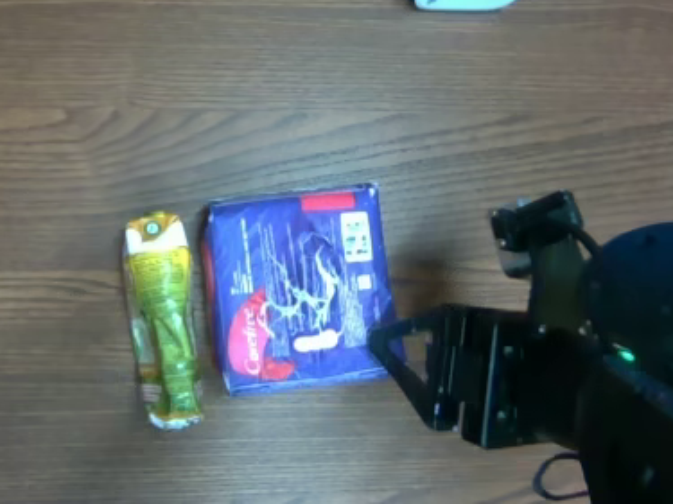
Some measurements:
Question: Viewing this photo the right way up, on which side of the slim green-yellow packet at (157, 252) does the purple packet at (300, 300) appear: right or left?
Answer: Right

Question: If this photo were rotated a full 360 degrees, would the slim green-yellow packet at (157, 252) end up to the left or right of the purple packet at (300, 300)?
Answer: Left

